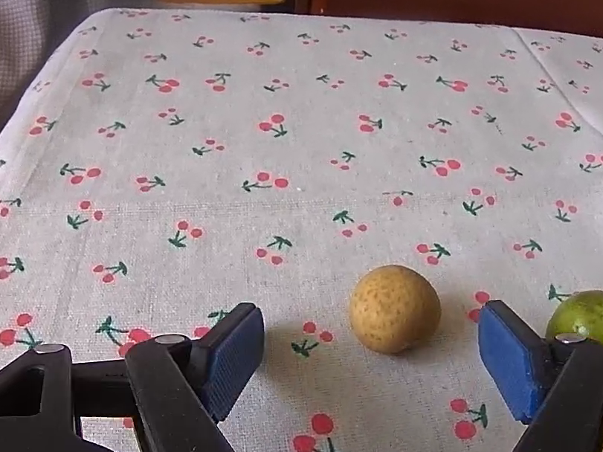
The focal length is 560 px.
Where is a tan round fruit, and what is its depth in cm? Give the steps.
Pixel: (393, 301)
Endpoints: (351, 328), (433, 288)
Span in the image = sqrt((433 - 351)^2 + (328 - 288)^2) = 91 px
True span ≈ 2.7 cm
Distance from the camera = focal length * true span / span in the image = 560 * 2.7 / 91 = 16.6 cm
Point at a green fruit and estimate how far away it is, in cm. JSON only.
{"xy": [595, 314], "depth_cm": 15.3}
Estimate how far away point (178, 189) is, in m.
0.207
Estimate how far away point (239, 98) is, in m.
0.263
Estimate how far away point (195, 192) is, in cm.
20.7
